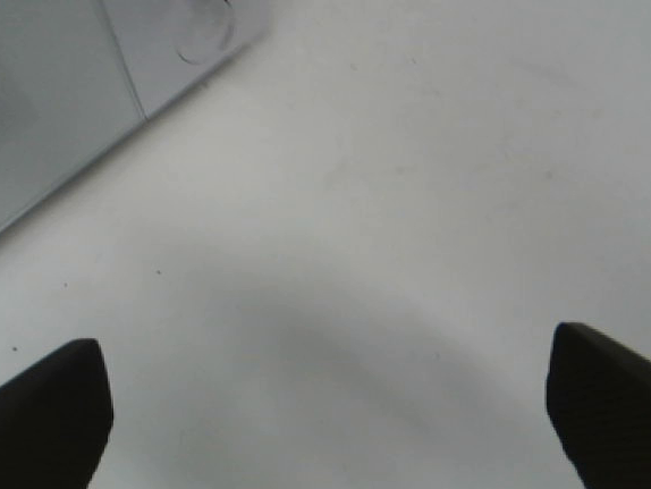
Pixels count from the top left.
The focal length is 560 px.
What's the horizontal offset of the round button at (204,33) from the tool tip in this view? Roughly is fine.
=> left: 6 cm
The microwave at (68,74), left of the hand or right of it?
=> left
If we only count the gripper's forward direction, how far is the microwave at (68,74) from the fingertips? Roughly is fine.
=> about 15 cm
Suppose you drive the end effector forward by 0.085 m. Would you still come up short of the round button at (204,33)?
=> yes
